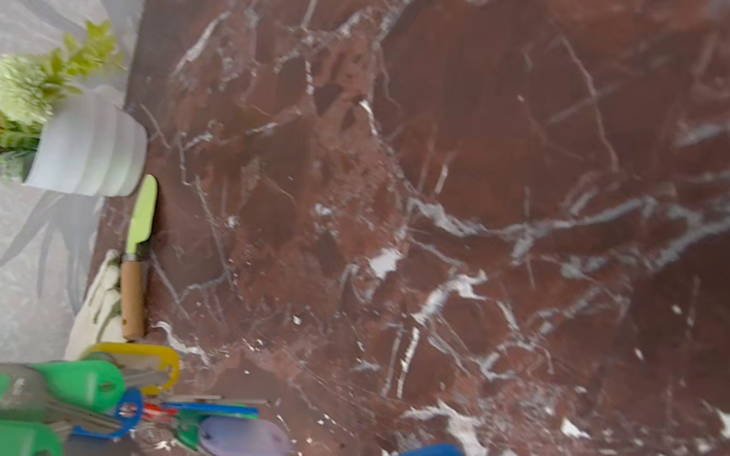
Report the depth value at the spot at [335, 230].
(a) 29 cm
(b) 46 cm
Answer: a
Let me know the depth of the spot at [510, 348].
(a) 2 cm
(b) 5 cm
(c) 21 cm
(d) 10 cm
Answer: c
Camera distance of the spot at [650, 297]?
(a) 12 cm
(b) 18 cm
Answer: b
Of the spot at [172, 0] and the spot at [99, 5], is the latter farther from the camera?
(a) Yes
(b) No
Answer: a
I'd like the distance from the camera to the spot at [73, 100].
(a) 68 cm
(b) 46 cm
Answer: b
What's the distance from my viewpoint to the spot at [255, 254]?
(a) 99 cm
(b) 35 cm
(c) 20 cm
(d) 58 cm
Answer: b
Give me the direct distance from the spot at [510, 348] to the spot at [73, 100].
(a) 5 cm
(b) 11 cm
(c) 49 cm
(d) 23 cm
Answer: c
